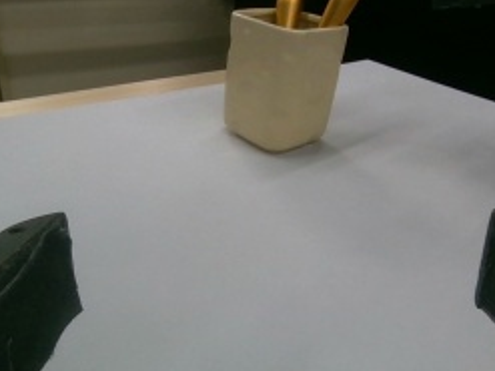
- estimated width of the cup at x=283, y=61: 9.5 centimetres
